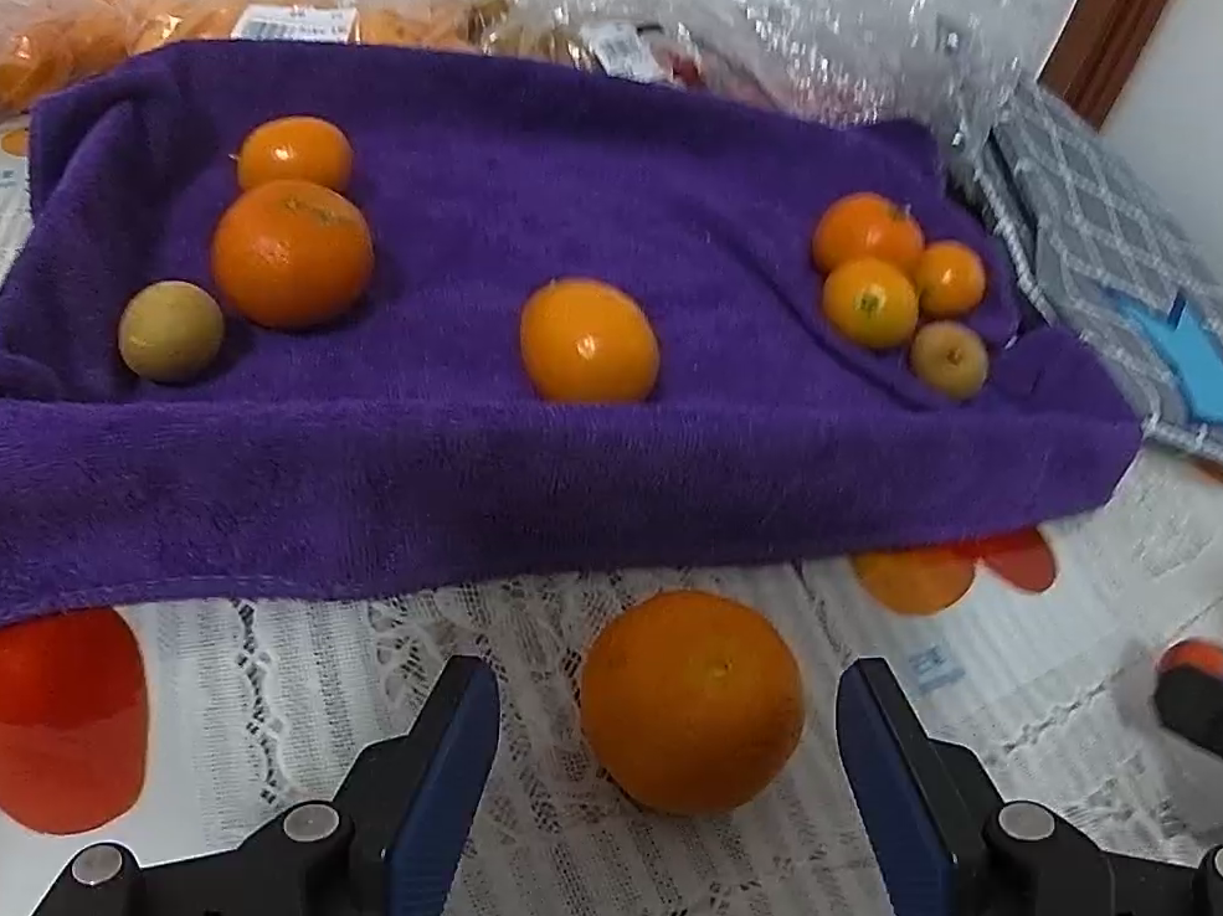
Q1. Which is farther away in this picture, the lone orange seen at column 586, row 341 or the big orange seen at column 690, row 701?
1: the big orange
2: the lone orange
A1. 2

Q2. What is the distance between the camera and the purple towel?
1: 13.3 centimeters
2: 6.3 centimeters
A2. 1

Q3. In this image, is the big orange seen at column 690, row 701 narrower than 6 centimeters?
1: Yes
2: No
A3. 1

